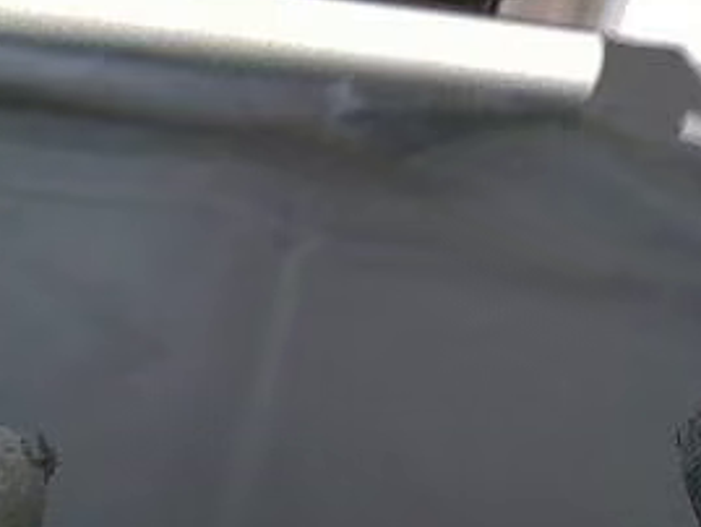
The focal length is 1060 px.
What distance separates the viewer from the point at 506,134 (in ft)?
1.844

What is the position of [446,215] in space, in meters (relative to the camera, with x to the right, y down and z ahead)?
(0.043, -0.021, 0.465)

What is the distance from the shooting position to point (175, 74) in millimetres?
564

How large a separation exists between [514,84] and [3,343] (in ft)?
1.128

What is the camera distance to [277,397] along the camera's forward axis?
32.7 cm

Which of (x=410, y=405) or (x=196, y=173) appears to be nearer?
(x=410, y=405)

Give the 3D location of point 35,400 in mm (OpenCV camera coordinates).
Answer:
(-99, 43, 311)

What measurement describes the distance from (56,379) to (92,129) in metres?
0.211

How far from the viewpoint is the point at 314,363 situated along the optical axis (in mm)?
347

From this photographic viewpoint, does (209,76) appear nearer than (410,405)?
No

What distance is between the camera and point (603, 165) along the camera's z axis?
529 millimetres

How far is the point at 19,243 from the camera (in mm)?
399

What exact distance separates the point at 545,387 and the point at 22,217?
223mm

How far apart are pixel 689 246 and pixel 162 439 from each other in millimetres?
264

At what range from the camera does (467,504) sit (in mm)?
290

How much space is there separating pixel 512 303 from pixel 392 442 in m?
0.107

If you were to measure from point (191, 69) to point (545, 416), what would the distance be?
1.037 ft

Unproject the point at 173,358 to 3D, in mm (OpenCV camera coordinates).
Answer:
(-60, 32, 340)

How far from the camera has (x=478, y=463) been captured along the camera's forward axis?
307mm

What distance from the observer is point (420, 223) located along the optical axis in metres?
0.454
